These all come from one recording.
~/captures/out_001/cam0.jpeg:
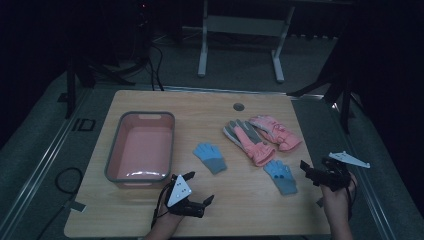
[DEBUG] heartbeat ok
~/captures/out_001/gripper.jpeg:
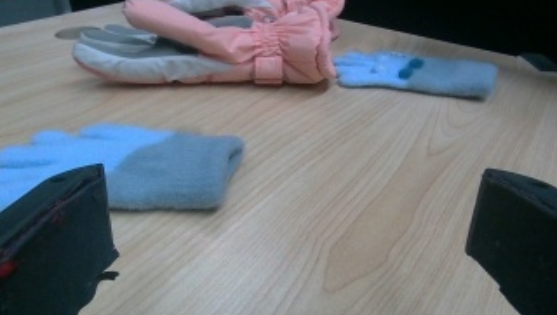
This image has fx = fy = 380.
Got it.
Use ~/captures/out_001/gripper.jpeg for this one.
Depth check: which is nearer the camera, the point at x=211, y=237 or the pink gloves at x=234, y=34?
the point at x=211, y=237
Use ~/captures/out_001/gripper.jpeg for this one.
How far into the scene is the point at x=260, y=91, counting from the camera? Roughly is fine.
30 cm
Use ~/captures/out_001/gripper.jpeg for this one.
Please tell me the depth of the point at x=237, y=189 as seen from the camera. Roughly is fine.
20 cm
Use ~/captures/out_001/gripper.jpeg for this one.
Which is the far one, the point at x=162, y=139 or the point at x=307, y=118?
the point at x=307, y=118
